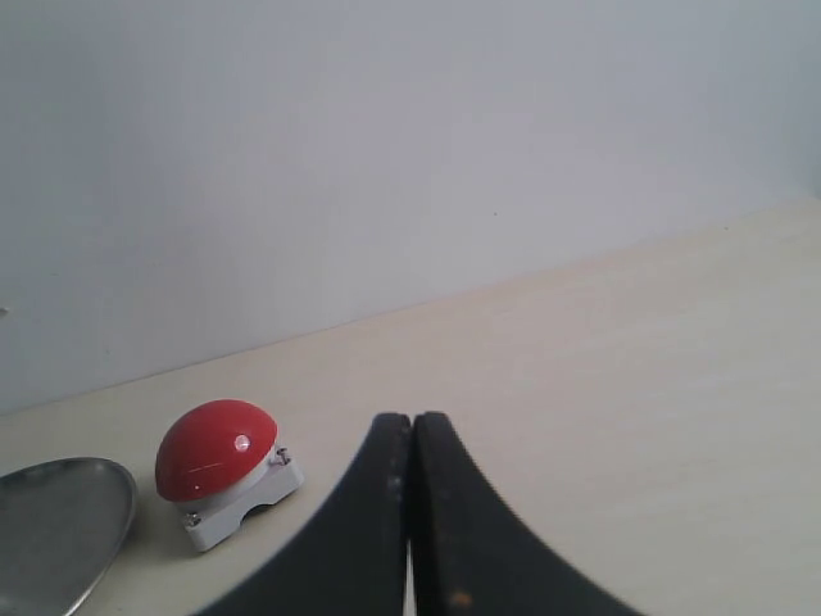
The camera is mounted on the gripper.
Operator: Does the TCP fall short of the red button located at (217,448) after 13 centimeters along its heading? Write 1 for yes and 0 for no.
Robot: 1
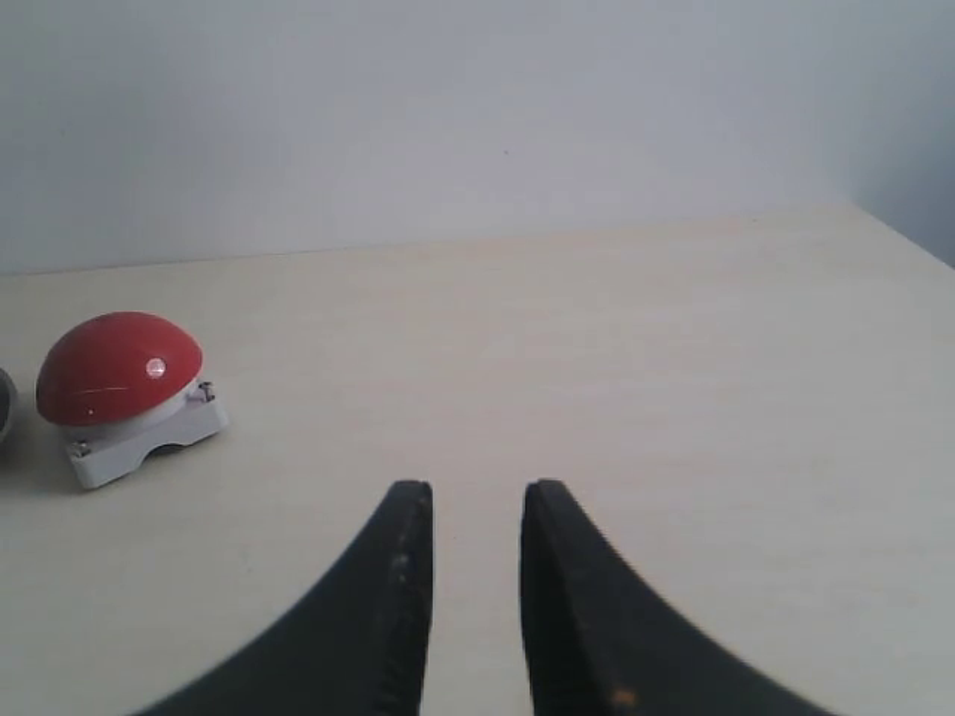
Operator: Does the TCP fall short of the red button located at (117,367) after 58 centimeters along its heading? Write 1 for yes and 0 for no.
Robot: 0
